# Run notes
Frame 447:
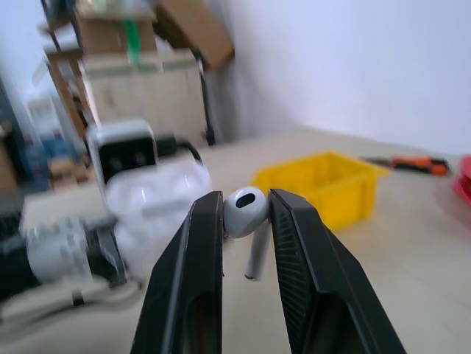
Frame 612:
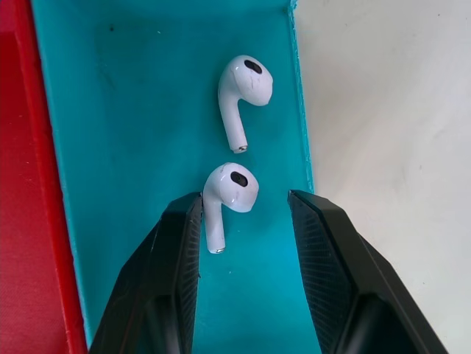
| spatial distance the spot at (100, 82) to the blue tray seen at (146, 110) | 0.8 inches |
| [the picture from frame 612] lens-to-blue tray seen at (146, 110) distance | 4.7 inches |
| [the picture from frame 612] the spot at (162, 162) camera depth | 4.8 inches |
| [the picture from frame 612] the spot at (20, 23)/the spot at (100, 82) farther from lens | the spot at (100, 82) |
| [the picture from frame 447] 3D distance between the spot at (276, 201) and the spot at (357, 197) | 14.5 inches |
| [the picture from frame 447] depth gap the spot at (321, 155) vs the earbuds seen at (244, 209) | 16.7 inches |
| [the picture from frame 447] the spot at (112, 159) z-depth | 8.0 inches |
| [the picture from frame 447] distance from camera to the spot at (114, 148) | 7.8 inches |
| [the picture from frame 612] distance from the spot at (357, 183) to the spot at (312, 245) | 3.0 inches |
